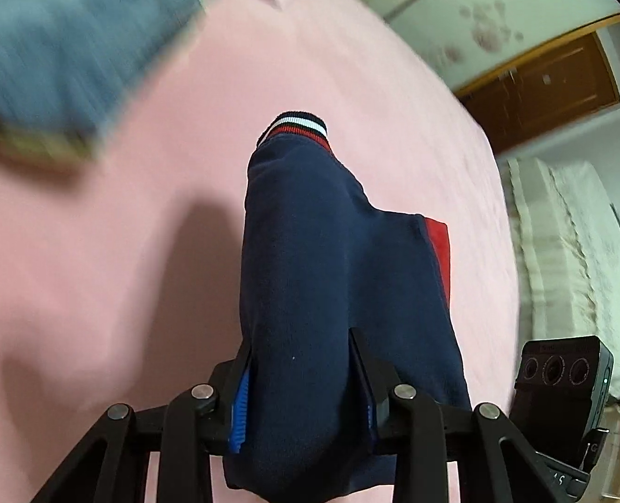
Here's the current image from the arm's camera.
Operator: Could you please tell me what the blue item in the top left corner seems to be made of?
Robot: It seems to be made of denim fabric.
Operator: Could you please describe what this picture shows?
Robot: A black two-fingered gripper is at a folded navy garment with striped ribbed trim and a red patch, lying on a pink bed covering, with a blurry blue item at the upper left and a brown wooden panel and pale fabric in the background.
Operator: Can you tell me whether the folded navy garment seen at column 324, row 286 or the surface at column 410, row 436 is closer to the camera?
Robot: The surface at column 410, row 436
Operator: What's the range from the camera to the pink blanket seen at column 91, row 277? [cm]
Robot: 20.5 cm
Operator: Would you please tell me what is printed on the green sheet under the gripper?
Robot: The sheet is pink and looks plain.
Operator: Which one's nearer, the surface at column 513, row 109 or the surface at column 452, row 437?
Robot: The surface at column 452, row 437
